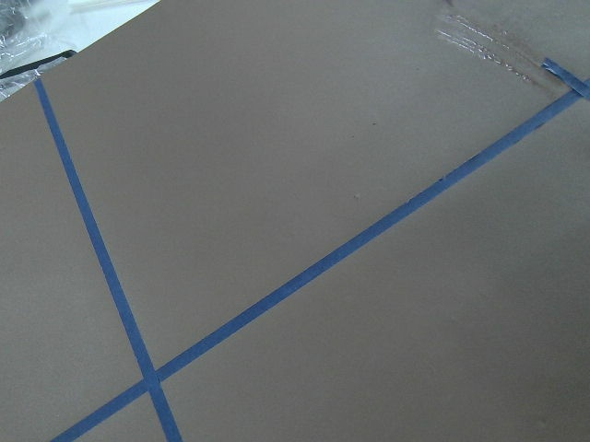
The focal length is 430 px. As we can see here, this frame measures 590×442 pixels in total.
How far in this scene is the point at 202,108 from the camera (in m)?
0.428

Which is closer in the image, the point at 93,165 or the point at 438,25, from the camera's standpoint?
the point at 438,25

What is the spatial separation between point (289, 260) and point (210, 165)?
12.5 centimetres

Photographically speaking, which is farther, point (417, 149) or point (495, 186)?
point (417, 149)

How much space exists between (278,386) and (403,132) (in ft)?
0.740

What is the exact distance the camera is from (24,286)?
387mm

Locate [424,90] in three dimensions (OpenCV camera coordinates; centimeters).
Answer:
(11.2, -11.6, 37.4)

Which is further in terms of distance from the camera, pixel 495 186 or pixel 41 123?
pixel 41 123

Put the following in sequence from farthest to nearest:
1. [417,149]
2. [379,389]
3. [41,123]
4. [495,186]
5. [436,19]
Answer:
1. [41,123]
2. [436,19]
3. [417,149]
4. [495,186]
5. [379,389]

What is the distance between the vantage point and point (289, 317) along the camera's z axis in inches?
12.52

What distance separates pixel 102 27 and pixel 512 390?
0.775 metres

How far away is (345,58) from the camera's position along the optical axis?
411mm

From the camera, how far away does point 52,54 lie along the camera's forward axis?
27.16 inches

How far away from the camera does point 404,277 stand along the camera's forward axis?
1.016 ft

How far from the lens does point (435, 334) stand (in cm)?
28.9

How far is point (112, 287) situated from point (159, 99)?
7.96 inches

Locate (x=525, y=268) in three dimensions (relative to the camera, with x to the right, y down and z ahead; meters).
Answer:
(0.157, 0.031, 0.293)

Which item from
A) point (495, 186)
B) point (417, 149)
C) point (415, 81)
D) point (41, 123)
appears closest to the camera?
point (495, 186)

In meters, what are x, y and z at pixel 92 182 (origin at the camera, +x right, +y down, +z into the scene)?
(-0.199, -0.040, 0.420)

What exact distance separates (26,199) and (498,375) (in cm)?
44.8

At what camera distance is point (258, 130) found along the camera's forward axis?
399 millimetres

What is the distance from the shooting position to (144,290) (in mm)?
356

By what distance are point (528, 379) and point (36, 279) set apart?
40.1 centimetres
